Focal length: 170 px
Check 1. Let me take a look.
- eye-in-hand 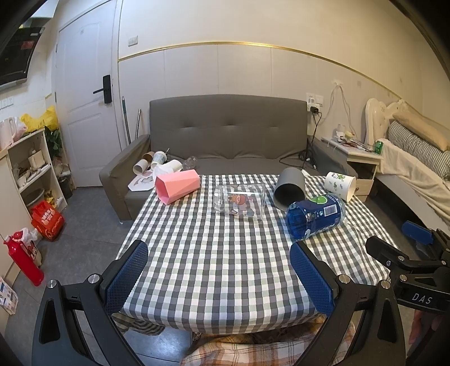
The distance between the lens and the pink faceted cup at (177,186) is 14.7 in.
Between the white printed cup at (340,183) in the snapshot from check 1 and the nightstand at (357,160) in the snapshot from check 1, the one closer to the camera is the white printed cup.
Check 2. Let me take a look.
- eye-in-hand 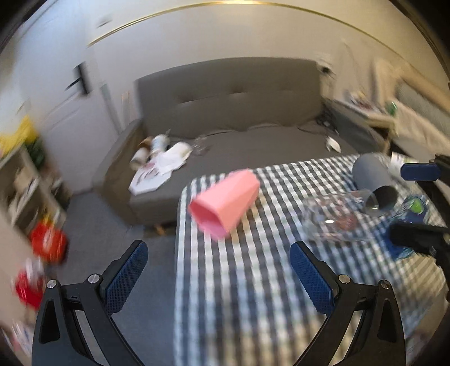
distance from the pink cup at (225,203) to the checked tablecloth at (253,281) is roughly 3.9 in
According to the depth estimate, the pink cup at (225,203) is 8.1 in from the camera.
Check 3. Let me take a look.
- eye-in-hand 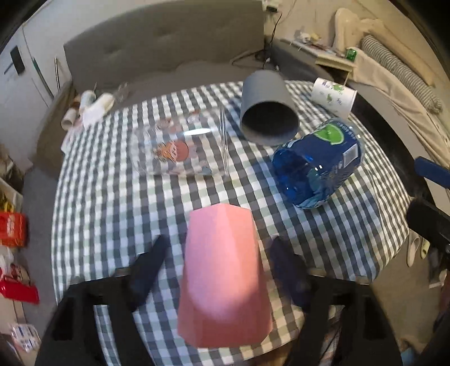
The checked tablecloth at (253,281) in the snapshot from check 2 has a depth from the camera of 7.1 in.
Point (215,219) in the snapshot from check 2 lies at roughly 9.2 in from the camera.
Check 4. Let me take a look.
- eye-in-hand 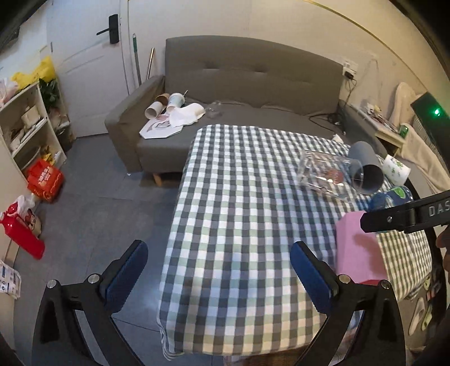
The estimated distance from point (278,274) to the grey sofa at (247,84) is 40.6 in.
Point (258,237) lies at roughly 7.6 in from the camera.
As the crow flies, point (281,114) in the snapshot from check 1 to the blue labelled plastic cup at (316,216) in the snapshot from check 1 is 41.4 in.
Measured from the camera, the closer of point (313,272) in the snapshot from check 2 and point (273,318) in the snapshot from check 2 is point (313,272) in the snapshot from check 2.
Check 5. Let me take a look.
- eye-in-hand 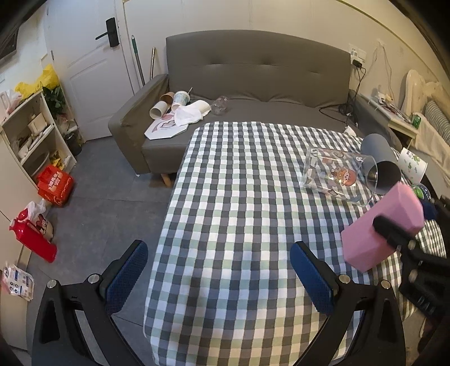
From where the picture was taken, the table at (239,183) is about 8.9 in away.
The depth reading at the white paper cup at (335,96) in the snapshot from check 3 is 8.5 in.
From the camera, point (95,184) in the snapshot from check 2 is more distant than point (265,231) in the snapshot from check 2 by 13.3 in.
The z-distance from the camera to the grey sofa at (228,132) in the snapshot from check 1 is 44.7 in.
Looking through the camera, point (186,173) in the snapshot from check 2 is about 28.5 in away.
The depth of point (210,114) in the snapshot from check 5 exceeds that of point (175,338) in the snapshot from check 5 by 26.3 in.
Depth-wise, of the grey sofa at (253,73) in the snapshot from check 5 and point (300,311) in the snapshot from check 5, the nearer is point (300,311) in the snapshot from check 5.
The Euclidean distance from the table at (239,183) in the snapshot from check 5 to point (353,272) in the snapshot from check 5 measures 7.4 in.
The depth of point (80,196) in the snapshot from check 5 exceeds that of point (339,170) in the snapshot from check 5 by 29.8 in.
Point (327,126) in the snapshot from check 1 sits 47.1 in from the camera.
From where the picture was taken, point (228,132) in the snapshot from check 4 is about 13.3 in away.
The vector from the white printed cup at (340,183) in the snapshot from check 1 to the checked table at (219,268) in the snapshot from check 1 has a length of 14.4 in.
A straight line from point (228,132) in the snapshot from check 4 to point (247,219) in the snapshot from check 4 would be 8.0 in long.
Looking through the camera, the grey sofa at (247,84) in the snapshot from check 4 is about 34.6 in away.
